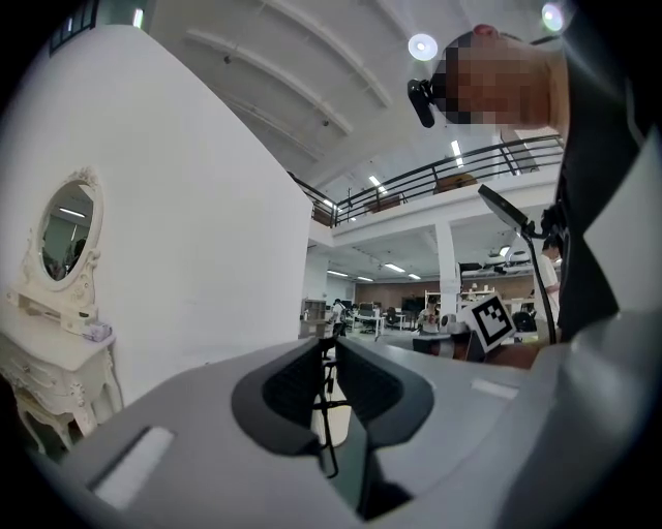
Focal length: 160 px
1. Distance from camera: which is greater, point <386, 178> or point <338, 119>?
Point <386, 178>.
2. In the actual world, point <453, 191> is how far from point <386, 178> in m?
About 4.53 meters.
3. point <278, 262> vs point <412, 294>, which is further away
Point <412, 294>.
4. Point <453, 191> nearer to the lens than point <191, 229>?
No.
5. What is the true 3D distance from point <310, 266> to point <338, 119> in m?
About 4.54 meters.
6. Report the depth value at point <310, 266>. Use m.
About 4.67 meters.
